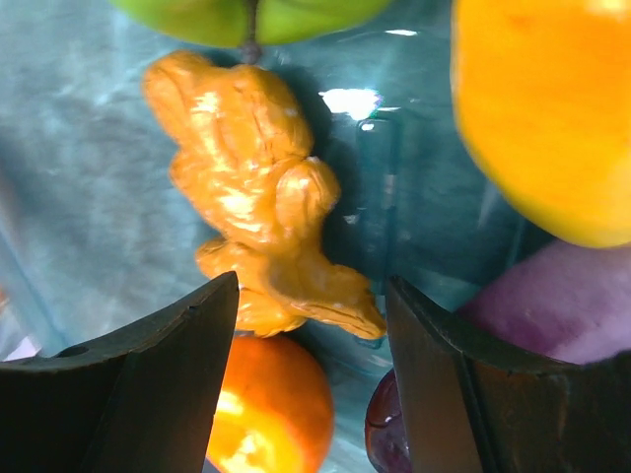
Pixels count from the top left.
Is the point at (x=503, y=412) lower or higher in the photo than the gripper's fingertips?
Lower
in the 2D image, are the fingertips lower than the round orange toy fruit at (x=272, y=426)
No
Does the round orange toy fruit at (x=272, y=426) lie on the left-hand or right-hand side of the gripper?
Left
